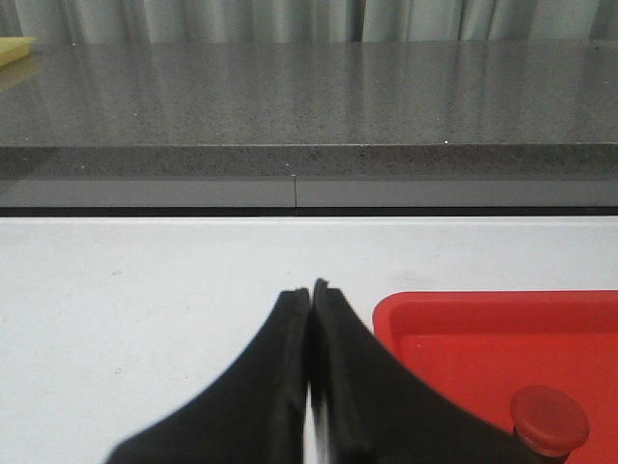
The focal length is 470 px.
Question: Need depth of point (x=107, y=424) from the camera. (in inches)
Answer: 13.6 in

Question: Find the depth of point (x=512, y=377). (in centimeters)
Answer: 37.2 cm

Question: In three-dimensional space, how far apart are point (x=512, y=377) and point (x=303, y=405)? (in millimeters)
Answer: 336 mm

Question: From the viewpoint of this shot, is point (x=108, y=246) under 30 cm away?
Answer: no

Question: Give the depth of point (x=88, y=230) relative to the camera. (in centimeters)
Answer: 57.5 cm

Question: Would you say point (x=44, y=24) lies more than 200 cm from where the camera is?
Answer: no

